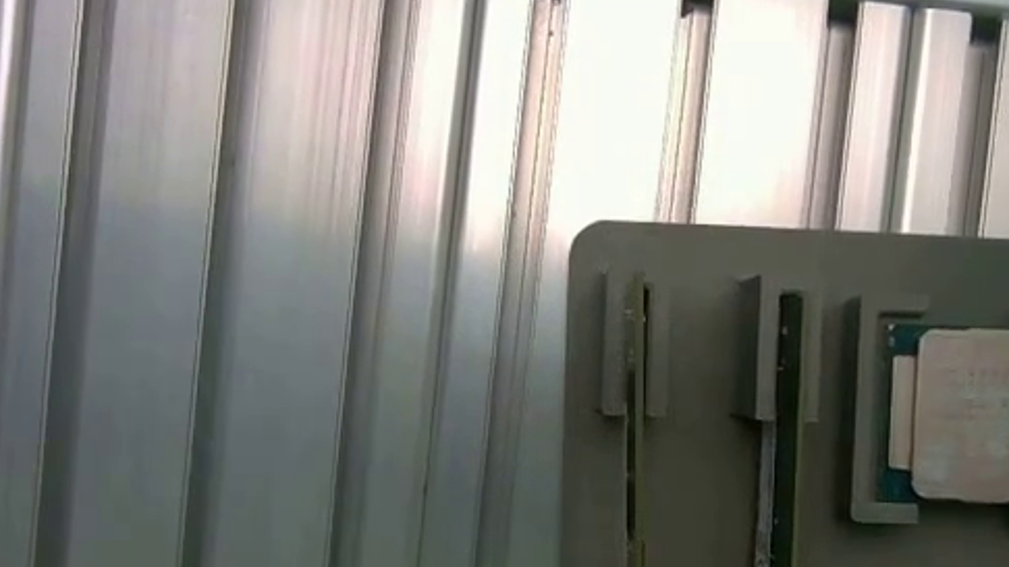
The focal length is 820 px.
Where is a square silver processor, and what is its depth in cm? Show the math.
Pixel: (991, 424)
Endpoints: (992, 331), (992, 503)
Apparent span = 503 - 331 = 172 px
True span ~ 4.3 cm
Depth = focal length * true span / apparent span = 820 * 4.3 / 172 = 20.5 cm
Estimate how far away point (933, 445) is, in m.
0.204
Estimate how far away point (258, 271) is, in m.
0.220
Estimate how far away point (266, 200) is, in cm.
22.0
